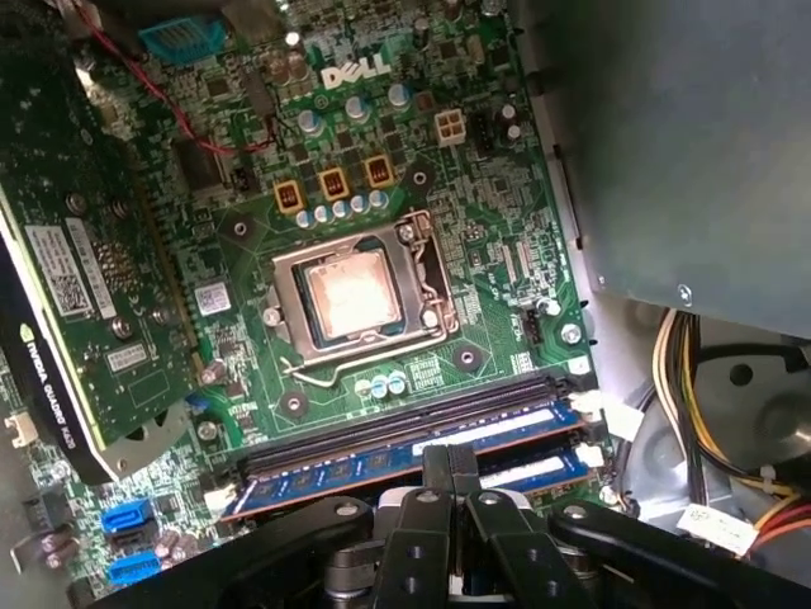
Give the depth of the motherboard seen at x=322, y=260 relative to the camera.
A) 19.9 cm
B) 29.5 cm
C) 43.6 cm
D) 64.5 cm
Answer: A
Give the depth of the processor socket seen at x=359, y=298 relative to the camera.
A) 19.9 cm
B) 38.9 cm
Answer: A
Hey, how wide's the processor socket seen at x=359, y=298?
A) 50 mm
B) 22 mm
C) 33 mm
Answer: A
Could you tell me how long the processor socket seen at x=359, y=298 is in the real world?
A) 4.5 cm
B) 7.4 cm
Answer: B
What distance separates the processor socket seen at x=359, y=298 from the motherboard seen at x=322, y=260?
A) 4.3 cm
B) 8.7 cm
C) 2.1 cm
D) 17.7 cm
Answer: C
